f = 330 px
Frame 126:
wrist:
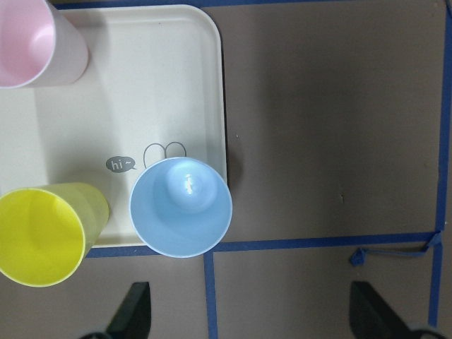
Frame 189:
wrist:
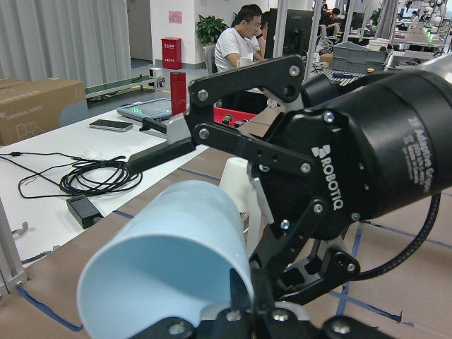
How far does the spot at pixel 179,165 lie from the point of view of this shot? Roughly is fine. around 106 cm
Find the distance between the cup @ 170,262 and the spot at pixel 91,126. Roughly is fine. around 127 cm
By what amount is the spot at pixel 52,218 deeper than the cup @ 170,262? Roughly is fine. around 58 cm
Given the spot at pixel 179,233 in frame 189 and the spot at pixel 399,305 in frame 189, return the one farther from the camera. the spot at pixel 399,305 in frame 189
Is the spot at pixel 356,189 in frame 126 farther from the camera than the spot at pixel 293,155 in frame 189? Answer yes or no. yes
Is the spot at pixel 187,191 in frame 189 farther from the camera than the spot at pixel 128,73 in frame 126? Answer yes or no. no
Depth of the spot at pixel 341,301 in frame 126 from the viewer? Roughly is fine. around 34 cm
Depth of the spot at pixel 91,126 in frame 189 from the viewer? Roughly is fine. around 133 cm
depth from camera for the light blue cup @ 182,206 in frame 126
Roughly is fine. around 30 cm
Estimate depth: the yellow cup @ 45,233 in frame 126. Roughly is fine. around 28 cm
